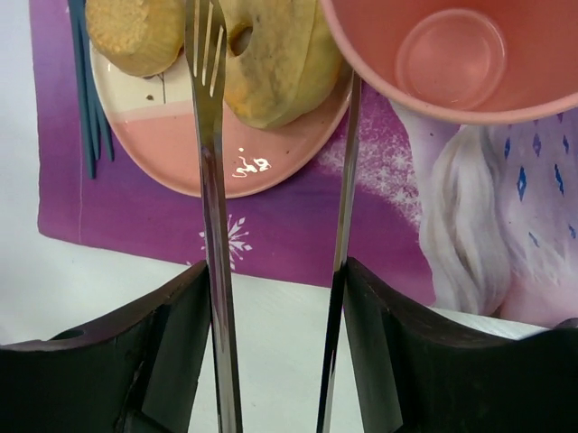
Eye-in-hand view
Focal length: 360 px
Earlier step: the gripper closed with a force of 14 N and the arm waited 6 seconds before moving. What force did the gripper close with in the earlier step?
The gripper closed with a force of 14 N.
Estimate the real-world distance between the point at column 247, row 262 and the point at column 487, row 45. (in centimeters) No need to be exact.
About 19 cm
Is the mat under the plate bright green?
No, it is purple.
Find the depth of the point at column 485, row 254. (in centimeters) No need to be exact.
About 19 cm
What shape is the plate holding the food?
Round, like a circle.
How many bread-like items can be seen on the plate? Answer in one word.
Two
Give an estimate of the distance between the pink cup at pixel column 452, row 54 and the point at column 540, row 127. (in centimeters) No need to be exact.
About 6 cm
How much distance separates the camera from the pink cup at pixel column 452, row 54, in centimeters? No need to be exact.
About 19 cm
